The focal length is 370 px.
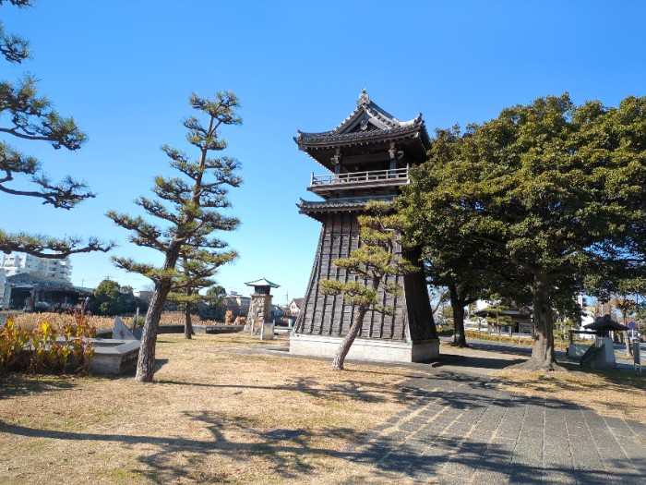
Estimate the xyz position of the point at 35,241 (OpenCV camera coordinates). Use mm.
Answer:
(-5070, -16, 6590)

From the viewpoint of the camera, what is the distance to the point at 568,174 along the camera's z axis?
37.9ft

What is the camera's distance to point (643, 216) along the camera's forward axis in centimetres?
1162

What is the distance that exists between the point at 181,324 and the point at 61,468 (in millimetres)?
27085

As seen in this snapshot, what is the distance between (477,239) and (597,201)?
13.4 feet

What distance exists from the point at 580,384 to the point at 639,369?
8895mm

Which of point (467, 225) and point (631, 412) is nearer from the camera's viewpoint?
point (631, 412)

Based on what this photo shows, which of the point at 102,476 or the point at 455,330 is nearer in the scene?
the point at 102,476

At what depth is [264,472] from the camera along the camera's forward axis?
14.3ft

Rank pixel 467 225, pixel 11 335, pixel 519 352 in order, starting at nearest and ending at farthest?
1. pixel 11 335
2. pixel 467 225
3. pixel 519 352

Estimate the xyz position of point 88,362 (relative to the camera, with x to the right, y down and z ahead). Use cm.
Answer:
(-585, 299, 930)

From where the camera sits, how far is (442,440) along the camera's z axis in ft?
19.5

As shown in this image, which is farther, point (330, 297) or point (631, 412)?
point (330, 297)

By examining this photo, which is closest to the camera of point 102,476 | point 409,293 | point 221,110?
point 102,476

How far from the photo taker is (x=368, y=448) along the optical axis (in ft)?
17.6

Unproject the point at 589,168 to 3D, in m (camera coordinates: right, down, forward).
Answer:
(8.90, -2.47, 12.48)

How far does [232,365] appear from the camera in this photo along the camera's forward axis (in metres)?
12.6

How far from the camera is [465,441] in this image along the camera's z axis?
5.95 meters

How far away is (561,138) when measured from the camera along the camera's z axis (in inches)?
527

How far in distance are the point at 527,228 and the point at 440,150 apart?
5507 mm

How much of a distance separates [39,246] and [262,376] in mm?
6613

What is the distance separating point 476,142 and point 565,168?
129 inches

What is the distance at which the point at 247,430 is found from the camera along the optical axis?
19.4ft
